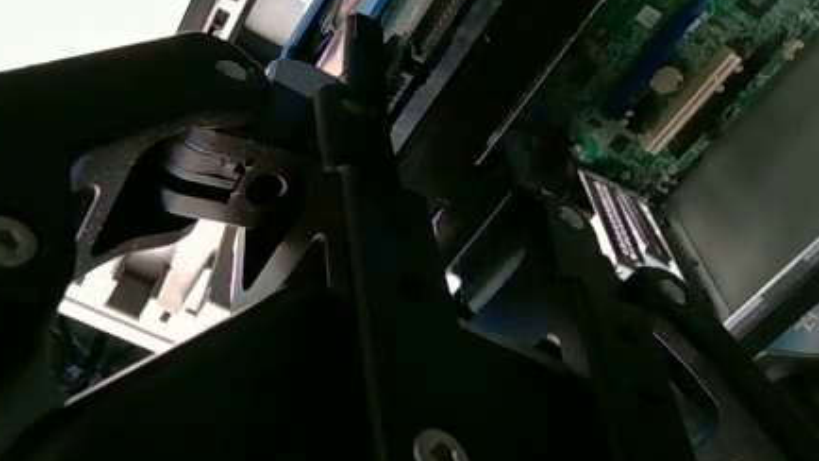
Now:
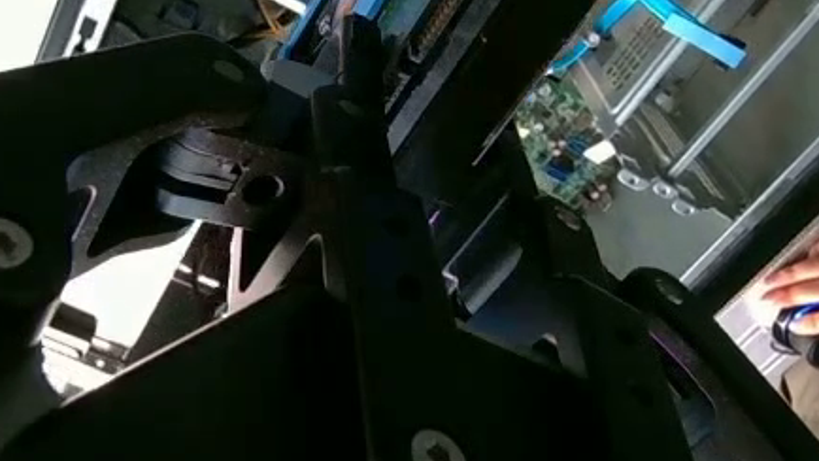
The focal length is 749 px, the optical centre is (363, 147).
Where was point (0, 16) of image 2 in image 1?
out of view
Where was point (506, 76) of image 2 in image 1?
moved
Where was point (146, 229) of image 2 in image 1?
on the gripper
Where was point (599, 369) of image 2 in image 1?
on the gripper
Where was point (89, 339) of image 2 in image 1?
hidden
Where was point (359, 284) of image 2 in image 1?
on the gripper
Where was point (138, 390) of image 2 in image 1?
on the gripper
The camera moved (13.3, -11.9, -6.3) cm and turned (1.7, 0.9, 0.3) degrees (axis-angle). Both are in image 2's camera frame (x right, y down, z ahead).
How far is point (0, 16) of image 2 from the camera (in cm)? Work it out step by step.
In image 1: out of view, so can't triangulate
Depth by eye ≈ 50.0 cm
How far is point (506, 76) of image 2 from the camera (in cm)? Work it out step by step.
In image 1: it moved, so can't triangulate
Depth by eye ≈ 13.3 cm
